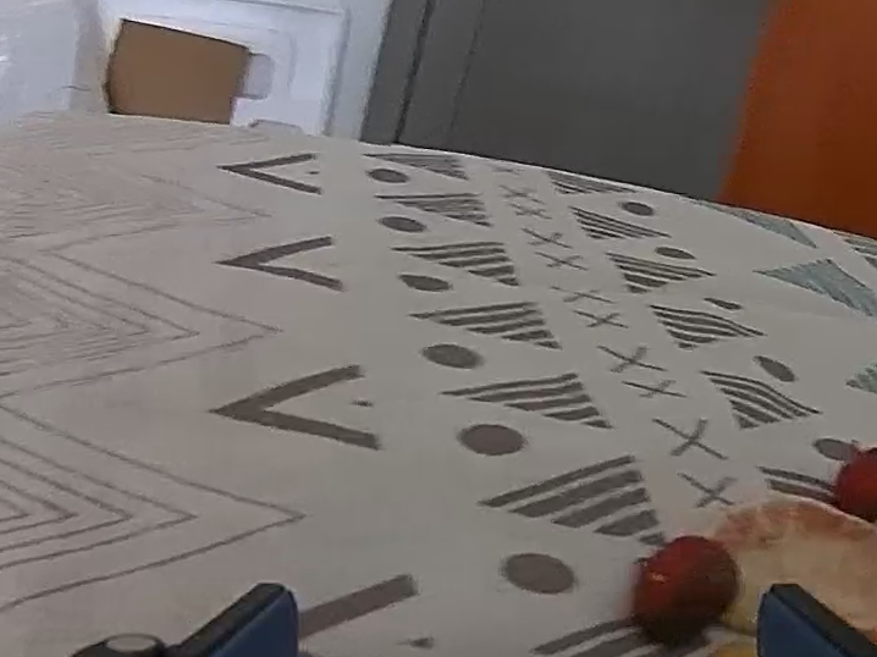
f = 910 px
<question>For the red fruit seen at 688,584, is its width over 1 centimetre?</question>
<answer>yes</answer>
